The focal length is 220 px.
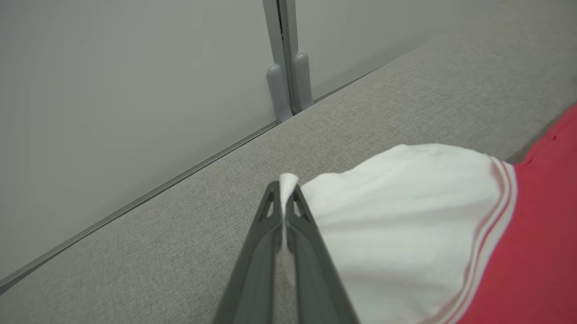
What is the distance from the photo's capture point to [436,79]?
0.26 meters

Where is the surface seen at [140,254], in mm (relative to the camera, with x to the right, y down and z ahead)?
(-124, 69, 182)

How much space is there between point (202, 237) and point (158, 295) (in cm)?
5.0

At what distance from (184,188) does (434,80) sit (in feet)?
0.99

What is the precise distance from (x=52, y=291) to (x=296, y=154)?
0.24 m

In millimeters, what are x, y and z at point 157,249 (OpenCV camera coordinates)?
(-109, 65, 183)

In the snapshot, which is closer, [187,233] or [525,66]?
[187,233]

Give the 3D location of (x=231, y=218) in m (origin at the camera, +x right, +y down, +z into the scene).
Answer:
(-0.048, 0.040, 0.188)

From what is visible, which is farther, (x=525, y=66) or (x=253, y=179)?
(x=525, y=66)

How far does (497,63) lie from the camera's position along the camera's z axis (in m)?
0.26

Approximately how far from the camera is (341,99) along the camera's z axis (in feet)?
0.86

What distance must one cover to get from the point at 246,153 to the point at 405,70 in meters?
0.23

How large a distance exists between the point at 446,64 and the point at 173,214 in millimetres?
355

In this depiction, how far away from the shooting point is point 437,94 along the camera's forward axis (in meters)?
0.24

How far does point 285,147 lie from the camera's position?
8.92 inches

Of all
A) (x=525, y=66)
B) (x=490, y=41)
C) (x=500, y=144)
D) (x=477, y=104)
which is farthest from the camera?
(x=490, y=41)

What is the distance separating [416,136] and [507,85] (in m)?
0.14

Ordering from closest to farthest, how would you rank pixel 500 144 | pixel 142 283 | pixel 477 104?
1. pixel 142 283
2. pixel 500 144
3. pixel 477 104

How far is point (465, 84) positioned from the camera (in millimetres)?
242

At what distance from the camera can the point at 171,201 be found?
0.21 metres

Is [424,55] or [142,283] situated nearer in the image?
[142,283]

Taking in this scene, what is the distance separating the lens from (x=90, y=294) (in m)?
0.17

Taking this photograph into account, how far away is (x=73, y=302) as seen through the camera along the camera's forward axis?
16.7 centimetres
